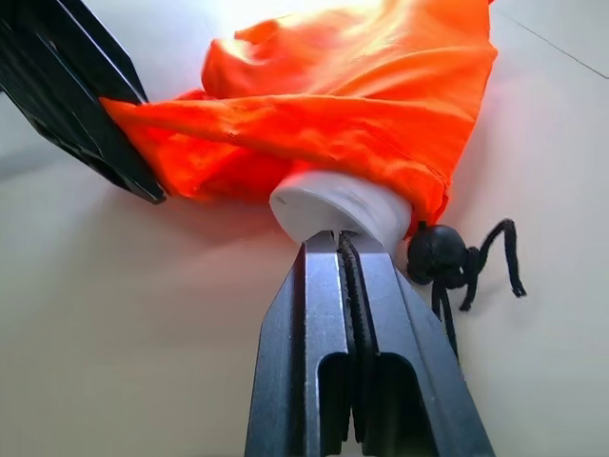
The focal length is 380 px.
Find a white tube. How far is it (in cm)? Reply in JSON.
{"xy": [311, 202], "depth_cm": 10.5}
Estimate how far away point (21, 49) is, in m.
0.101
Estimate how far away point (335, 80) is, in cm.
13.6
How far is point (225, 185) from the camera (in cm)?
13.1
